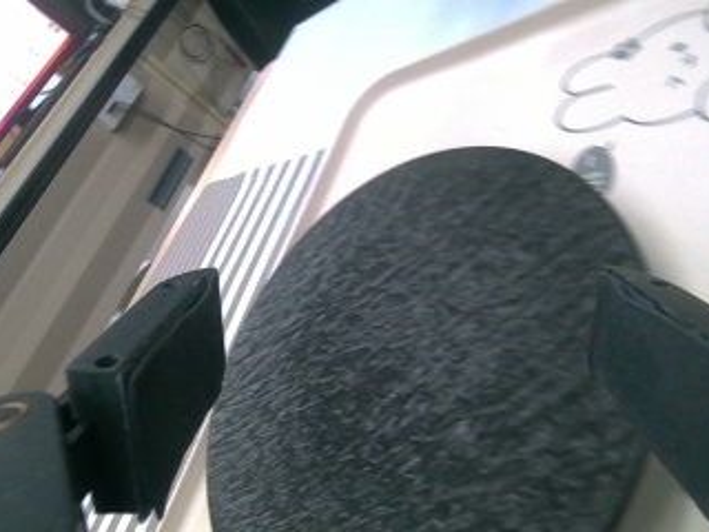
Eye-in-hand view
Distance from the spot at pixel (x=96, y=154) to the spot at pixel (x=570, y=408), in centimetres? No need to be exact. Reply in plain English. Estimated: 151cm.
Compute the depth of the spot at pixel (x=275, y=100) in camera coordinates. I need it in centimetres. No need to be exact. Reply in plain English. Roughly 51cm.
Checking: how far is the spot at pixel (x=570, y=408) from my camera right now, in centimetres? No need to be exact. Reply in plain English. 14cm or so.
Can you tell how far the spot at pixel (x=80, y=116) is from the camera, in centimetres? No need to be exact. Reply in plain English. 110cm.
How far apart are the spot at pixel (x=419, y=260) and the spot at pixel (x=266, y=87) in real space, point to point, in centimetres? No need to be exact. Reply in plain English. Estimated: 43cm.
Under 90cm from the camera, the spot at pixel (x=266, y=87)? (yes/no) Yes
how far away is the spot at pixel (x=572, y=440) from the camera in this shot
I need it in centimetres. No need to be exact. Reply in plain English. Roughly 13cm from the viewpoint.
